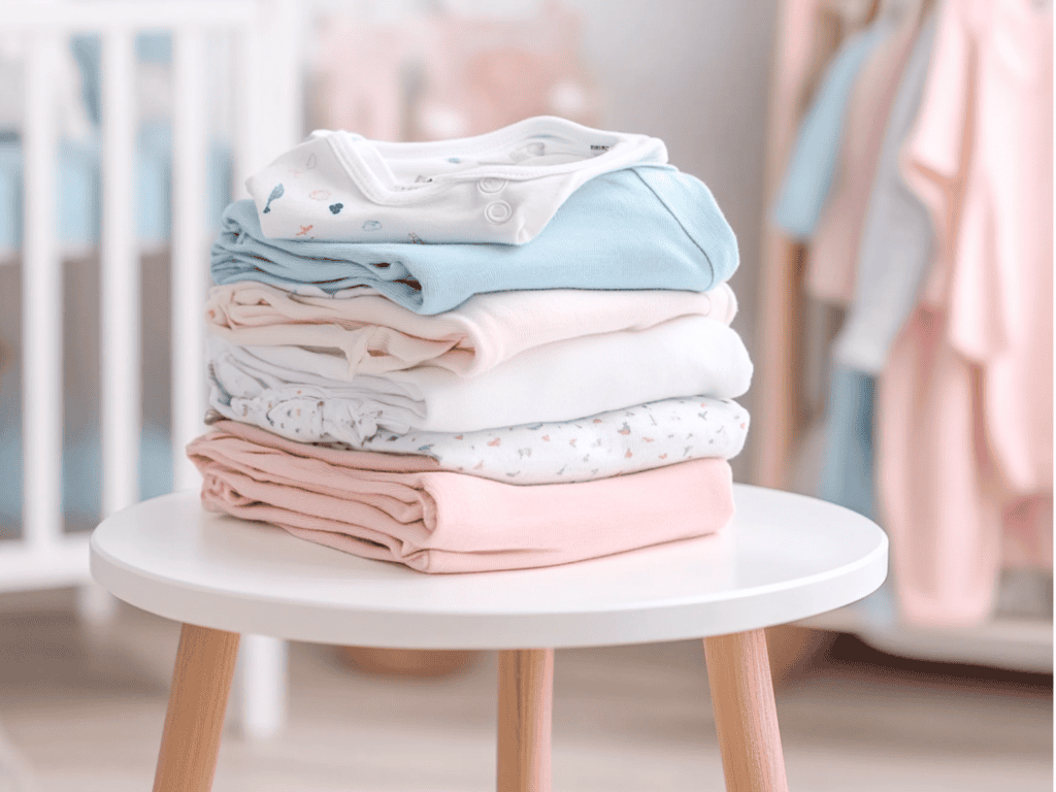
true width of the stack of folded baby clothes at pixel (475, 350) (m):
0.26
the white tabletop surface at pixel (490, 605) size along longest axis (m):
0.35
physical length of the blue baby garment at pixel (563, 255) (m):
0.25
